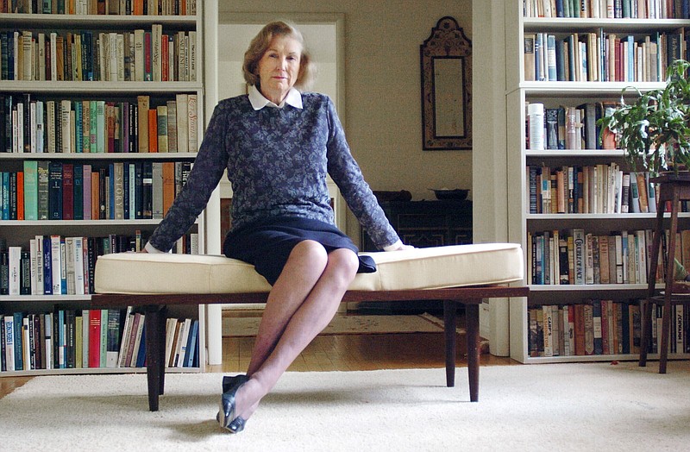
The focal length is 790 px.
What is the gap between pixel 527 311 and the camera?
3.54 meters

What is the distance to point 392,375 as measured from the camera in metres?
3.05

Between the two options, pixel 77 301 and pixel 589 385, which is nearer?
pixel 589 385

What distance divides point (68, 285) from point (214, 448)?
1.75m

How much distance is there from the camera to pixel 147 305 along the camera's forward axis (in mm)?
2408

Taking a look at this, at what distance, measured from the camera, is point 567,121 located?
359cm

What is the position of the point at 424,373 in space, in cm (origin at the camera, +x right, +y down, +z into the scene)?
(31, 58, 309)

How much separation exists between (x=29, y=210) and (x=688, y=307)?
2.96 metres

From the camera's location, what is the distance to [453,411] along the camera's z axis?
2.36 m

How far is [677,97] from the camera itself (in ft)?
11.6

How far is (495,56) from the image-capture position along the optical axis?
3760 mm

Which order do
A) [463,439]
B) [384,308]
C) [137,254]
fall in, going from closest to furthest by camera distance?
[463,439], [137,254], [384,308]

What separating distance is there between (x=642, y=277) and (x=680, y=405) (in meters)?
1.24

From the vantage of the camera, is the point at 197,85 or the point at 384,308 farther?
the point at 384,308

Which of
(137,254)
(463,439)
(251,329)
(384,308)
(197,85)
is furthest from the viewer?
(384,308)

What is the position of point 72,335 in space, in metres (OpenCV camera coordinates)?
(-1.18, 0.47, 3.41)

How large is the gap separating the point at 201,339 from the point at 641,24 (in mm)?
2446

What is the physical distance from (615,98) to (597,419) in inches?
78.9

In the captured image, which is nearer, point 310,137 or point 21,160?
point 310,137

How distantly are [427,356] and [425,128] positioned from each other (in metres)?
2.81

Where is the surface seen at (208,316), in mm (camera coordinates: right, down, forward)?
(-625, 412, 3600)

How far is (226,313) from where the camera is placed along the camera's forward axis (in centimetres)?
594

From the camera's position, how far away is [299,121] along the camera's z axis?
261cm
